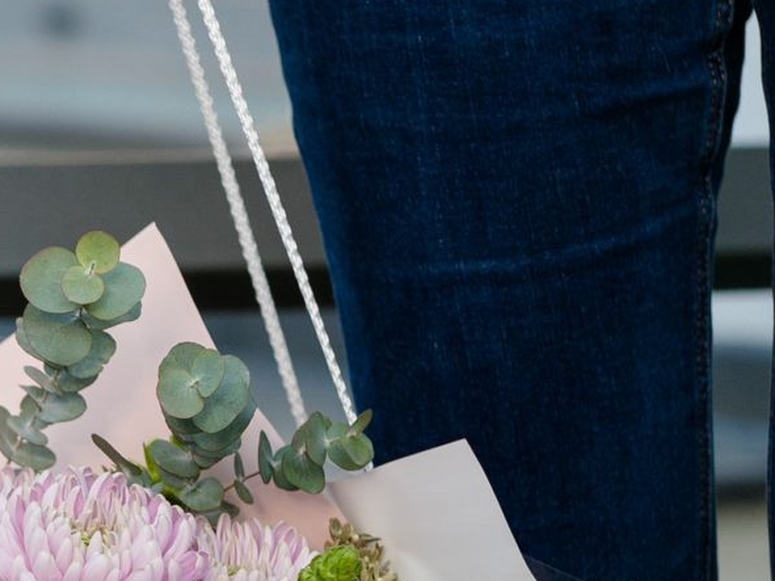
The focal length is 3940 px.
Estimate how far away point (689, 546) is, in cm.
144.9
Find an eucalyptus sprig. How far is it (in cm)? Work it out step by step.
Pixel: (66, 337)
Opposite edges: (16, 463), (106, 235)
Apparent size = √((106 − 16)² + (463 − 235)²) = 245 px
Actual size ≈ 8.1 cm
Distance from the camera = focal length × actual size / apparent size = 3940 × 8.1 / 245 = 130.3 cm
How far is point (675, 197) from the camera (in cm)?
142.4
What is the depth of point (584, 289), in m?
1.42
